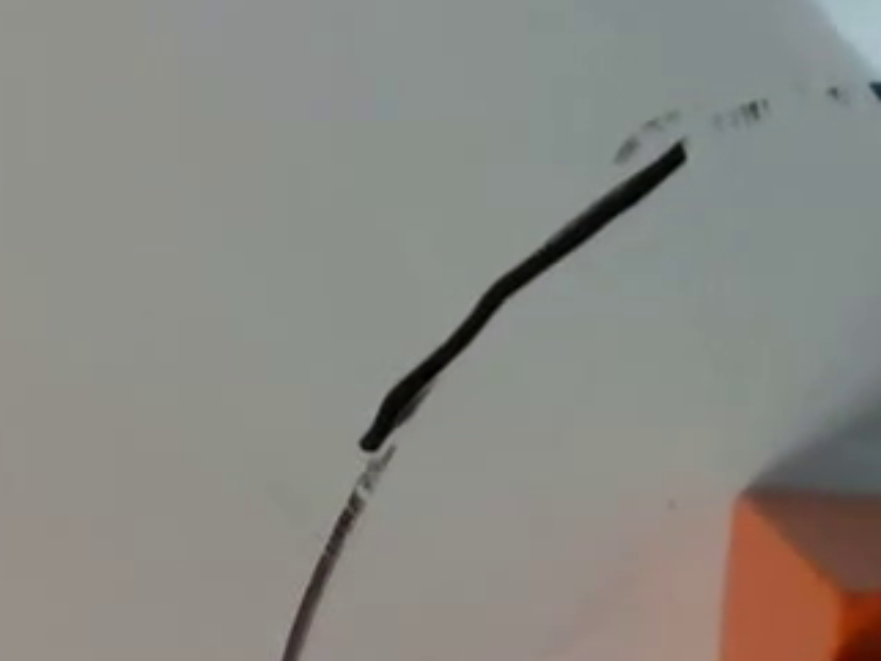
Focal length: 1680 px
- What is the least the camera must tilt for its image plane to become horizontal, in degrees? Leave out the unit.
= 3
